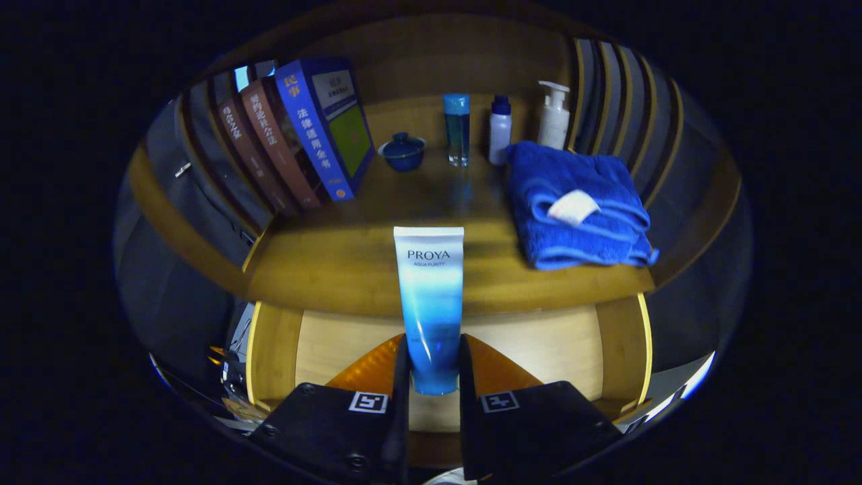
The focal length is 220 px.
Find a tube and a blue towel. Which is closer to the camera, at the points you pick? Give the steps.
Tube: pixel (429, 296), depth ≈ 11.2 cm
Blue towel: pixel (576, 202), depth ≈ 16.9 cm
Depths: 11.2 < 16.9
Closer to the camera: tube
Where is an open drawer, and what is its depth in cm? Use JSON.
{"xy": [539, 343], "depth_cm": 26.4}
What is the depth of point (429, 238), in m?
0.104
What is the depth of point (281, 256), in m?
0.258
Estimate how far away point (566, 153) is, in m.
0.221
